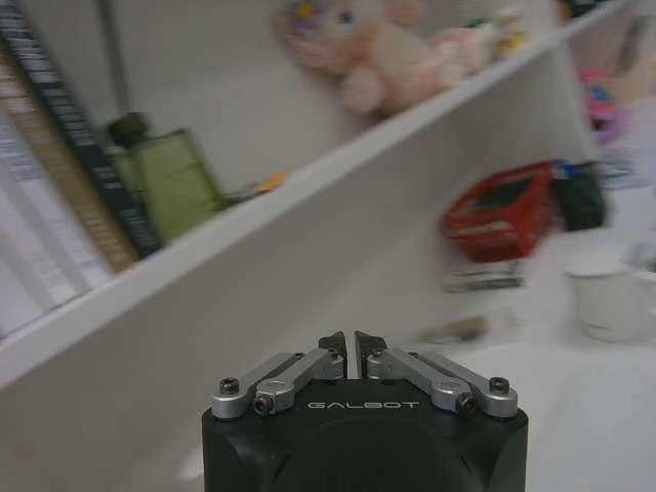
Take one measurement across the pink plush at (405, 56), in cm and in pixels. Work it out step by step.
True size ≈ 29.4 cm
Edge pixels: (296, 56), (490, 56)
Apparent size = 490 - 296 = 194 px
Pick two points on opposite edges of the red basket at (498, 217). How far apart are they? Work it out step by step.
True size ≈ 18.5 cm
Edge pixels: (446, 230), (550, 205)
Apparent size = sqrt((550 - 446)^2 + (230 - 205)^2) = 107 px
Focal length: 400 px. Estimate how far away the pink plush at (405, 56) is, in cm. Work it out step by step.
Depth = focal length * true size / apparent size = 400 * 29.4 / 194 = 60.6 cm
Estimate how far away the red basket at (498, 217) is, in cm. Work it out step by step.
Depth = focal length * true size / apparent size = 400 * 18.5 / 107 = 69.2 cm
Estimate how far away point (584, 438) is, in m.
0.363
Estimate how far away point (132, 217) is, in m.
0.295
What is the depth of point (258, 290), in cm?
54.6
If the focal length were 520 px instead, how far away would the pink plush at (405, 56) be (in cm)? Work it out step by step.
Depth = focal length * true size / apparent size = 520 * 29.4 / 194 = 78.8 cm
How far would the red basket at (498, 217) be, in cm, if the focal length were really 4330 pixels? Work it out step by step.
Depth = focal length * true size / apparent size = 4330 * 18.5 / 107 = 748.6 cm
